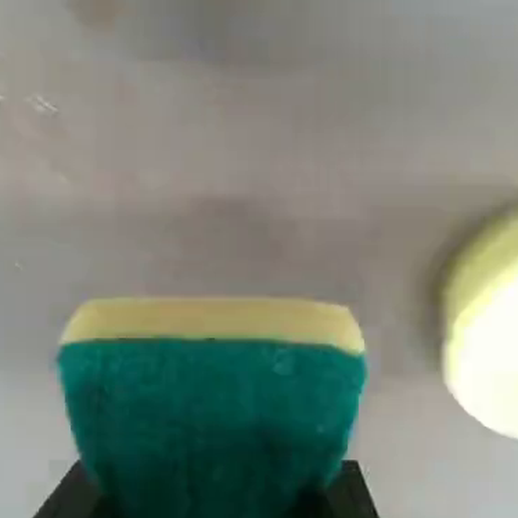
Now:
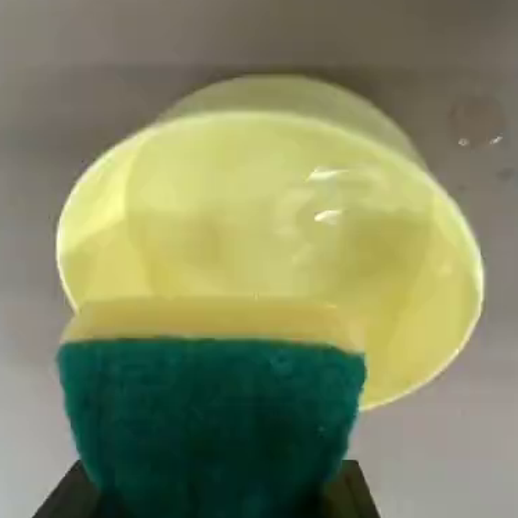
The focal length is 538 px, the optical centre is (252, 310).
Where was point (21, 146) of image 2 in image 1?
[373, 229]
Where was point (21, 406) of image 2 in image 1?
hidden
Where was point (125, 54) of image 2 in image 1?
[489, 172]
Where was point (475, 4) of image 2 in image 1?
out of view
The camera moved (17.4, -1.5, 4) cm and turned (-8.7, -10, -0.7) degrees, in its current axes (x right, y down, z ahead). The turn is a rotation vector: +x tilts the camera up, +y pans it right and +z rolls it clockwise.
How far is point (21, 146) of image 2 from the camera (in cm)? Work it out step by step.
Same point in image 1: (373, 229)
Lens distortion: small
Corrected for the turn = (373, 229) rotated by (8.7, 10, 0.7) degrees = (485, 137)
Disparity in x = 485 − 21 = 464 px
Pixels from centre = 485 − 252 = 233 px
Depth = (focal length × move right − pixels from centre × move ahead) / disparity = (538 × 17.4 − 233 × 4) / 464 = (9361.2 − 932) / 464 = 8429.2 / 464 = 18.2 cm
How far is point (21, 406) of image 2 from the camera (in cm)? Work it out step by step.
Same point in image 1: hidden, so can't triangulate
Estimated depth ≈ 31.6 cm
